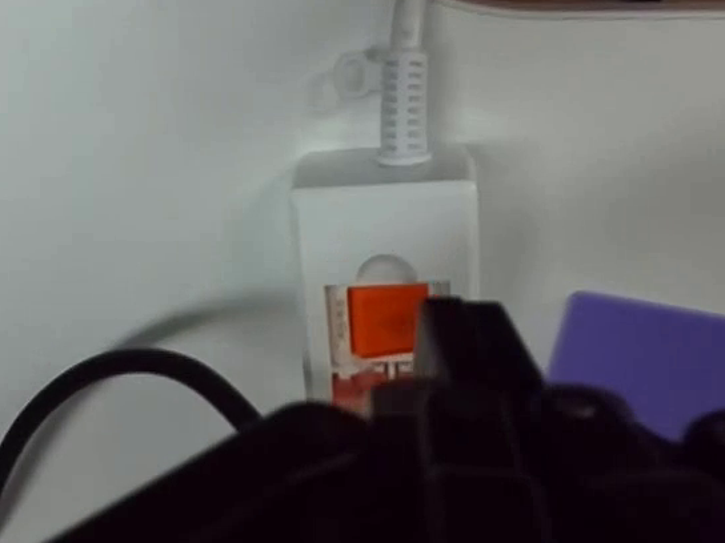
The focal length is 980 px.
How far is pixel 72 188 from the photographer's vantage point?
0.289 m

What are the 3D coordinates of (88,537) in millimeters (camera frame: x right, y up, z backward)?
(-28, -27, -98)

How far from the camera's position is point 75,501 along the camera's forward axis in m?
0.330

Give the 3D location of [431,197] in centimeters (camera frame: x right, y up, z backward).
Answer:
(1.7, 1.9, -24.7)

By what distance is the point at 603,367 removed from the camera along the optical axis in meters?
0.309

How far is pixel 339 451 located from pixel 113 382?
21.2 centimetres

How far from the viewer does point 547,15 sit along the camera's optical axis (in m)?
0.271

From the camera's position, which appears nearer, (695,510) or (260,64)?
(695,510)

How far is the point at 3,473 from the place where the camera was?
304mm

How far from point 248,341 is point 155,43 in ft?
0.315

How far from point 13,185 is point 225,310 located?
0.245 ft

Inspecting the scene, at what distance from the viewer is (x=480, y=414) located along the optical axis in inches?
5.03

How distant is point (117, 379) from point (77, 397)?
0.015 meters

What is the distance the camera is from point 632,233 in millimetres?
294

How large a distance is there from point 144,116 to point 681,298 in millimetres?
169

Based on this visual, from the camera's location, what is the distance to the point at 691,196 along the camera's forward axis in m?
0.290

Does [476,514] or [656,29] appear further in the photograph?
[656,29]

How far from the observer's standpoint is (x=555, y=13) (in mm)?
272

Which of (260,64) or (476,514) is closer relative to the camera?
(476,514)

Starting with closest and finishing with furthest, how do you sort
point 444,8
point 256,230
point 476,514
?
point 476,514 < point 444,8 < point 256,230

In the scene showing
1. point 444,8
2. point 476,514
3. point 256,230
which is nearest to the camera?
point 476,514

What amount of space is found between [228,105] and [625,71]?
0.366ft

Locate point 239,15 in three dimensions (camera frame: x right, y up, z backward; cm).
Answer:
(-3.5, 7.2, -27.0)
